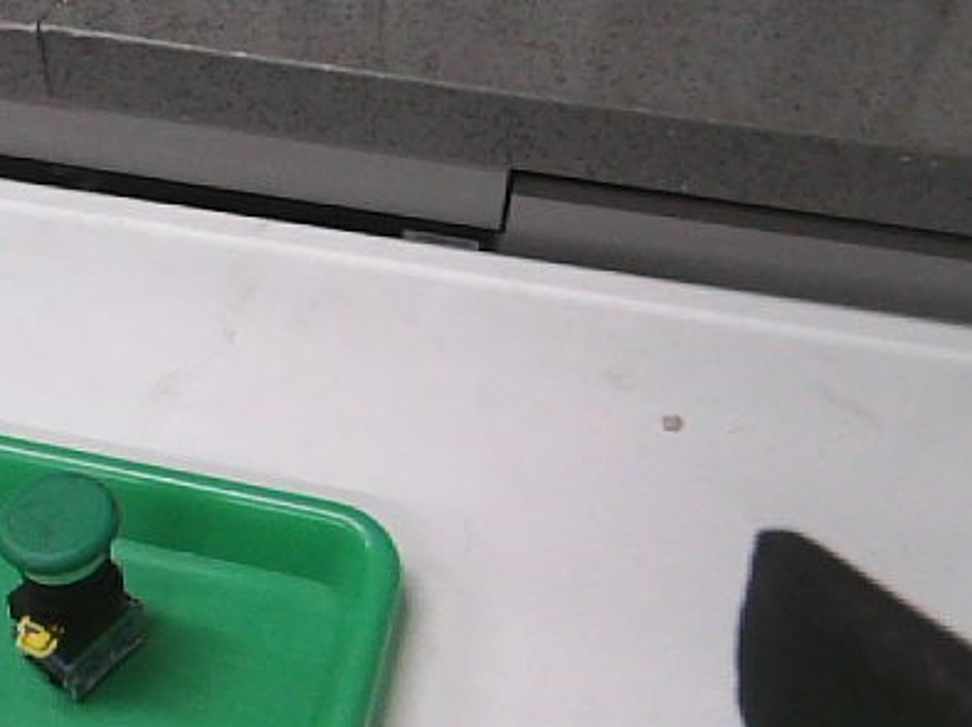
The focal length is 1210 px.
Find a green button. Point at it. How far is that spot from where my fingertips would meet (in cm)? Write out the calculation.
Where the fingertips would meet: pixel (348, 639), depth ≈ 11.7 cm
Green button: pixel (60, 521), depth ≈ 38.2 cm
Ahead = object depth - fingertip depth = 38.2 - 11.7 = 26.5 cm
Right of the fingertips ≈ -8.4 cm
Down from the fingertips ≈ 3.5 cm
Straight-line distance = √(ahead² + right² + down²) = √(26.5² + (-8.4)² + 3.5²) = 28.0 cm
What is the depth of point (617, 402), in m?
0.531
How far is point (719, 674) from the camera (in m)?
0.437
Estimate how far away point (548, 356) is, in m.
0.551
